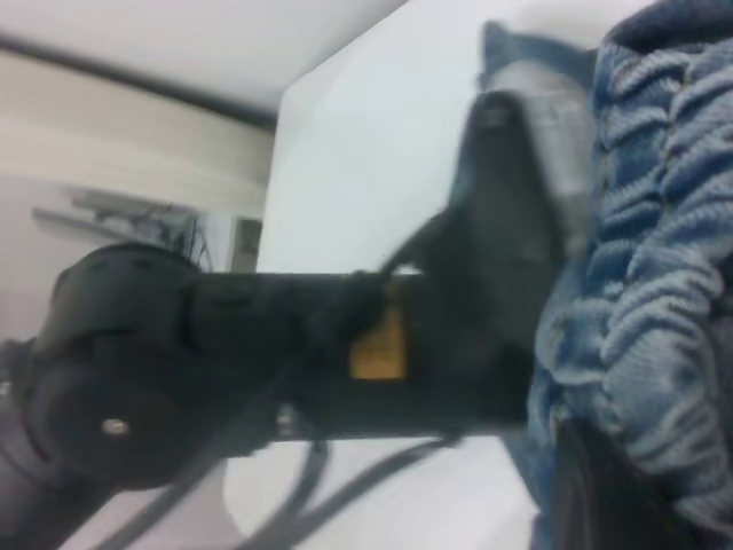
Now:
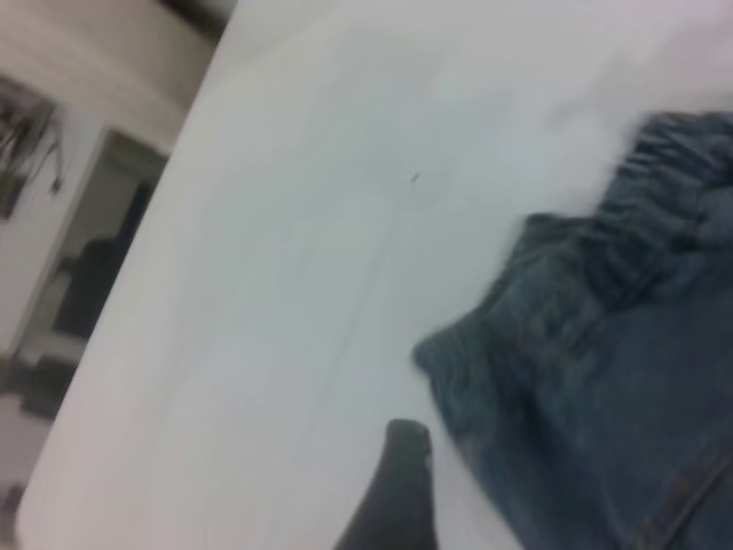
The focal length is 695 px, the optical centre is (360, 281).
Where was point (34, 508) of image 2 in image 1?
[236, 480]
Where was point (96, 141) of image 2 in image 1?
[230, 232]
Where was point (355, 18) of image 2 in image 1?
[342, 94]
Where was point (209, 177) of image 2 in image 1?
[287, 224]
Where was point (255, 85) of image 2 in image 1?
[301, 155]
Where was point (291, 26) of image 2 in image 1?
[312, 110]
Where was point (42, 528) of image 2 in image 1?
[243, 489]
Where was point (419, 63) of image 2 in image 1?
[375, 112]
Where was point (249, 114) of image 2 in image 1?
[301, 175]
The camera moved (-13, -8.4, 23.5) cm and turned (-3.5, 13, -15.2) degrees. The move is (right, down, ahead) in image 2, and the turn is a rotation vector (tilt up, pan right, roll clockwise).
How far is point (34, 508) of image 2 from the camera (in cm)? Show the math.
Same point in image 1: (236, 480)
Lens distortion: small
With the camera's turn undone = (236, 480) rotated by (3.5, -13, 15.2) degrees = (21, 385)
Parallax in y = 385 - 508 = -123 px
Pixels from centre = 385 - 281 = 104 px
Depth = (focal length · move down - pixels from centre · move ahead) / parallax = (695 · (-8.4) - 104 · 23.5) / (-123) = (-5838 - 2444) / (-123) = -8282 / (-123) = 67.3 cm
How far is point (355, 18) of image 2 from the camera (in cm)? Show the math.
Same point in image 1: (342, 94)
Lens distortion: small
With the camera's turn undone = (342, 94) rotated by (3.5, -13, 15.2) degrees = (239, 23)
Parallax in x = 239 - 355 = -116 px
Pixels from centre = 239 - 360 = -121 px
Depth = (focal length · move right - pixels from centre · move ahead) / parallax = (695 · (-13) - (-121) · 23.5) / (-116) = (-9035 - (-2843.5)) / (-116) = -6191.5 / (-116) = 53.4 cm
